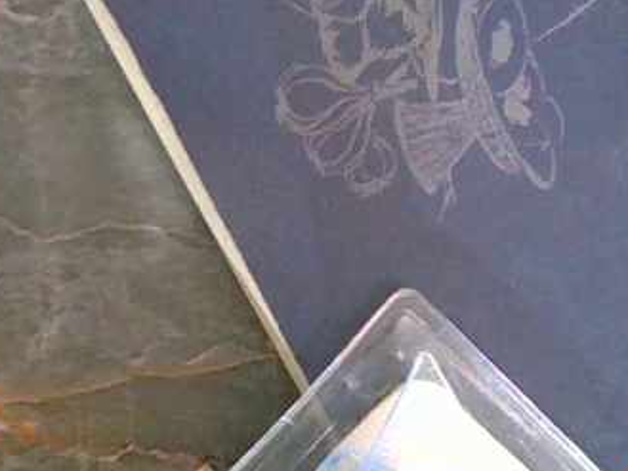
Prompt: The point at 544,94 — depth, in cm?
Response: The range from the camera to the point at 544,94 is 11 centimeters.

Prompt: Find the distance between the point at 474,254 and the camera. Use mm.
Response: Seen from the camera, the point at 474,254 lies at a depth of 110 millimeters.

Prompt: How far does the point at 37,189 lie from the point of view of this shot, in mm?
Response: Seen from the camera, the point at 37,189 lies at a depth of 84 millimeters.

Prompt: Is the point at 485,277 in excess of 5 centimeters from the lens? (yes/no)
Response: yes

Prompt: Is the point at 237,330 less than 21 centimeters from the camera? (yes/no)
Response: yes

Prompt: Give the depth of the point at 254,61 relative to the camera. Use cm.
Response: The camera sees the point at 254,61 at a depth of 9 centimeters.

